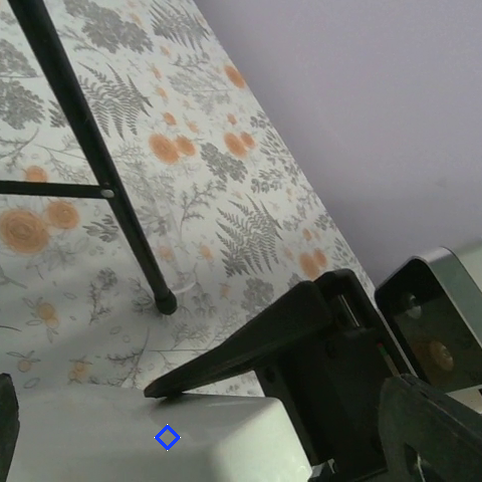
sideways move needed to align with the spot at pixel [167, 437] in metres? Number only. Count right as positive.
-0.009

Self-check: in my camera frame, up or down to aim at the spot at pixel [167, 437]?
down

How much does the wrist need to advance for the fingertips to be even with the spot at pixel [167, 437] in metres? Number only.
0.016

